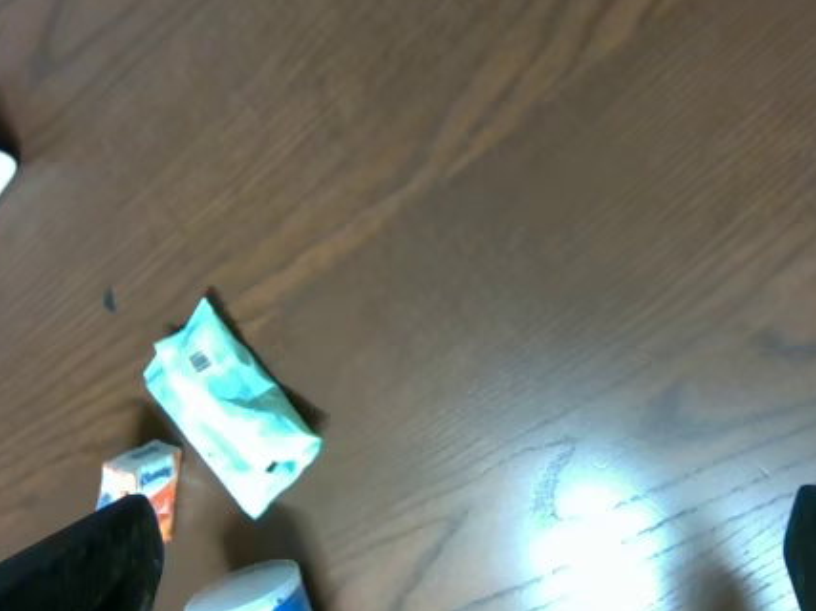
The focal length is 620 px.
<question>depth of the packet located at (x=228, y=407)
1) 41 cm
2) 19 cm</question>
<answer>1) 41 cm</answer>
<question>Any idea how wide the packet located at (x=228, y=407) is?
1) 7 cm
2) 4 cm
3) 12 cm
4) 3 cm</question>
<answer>1) 7 cm</answer>
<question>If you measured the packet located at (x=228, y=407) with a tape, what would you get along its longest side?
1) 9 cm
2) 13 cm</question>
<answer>2) 13 cm</answer>
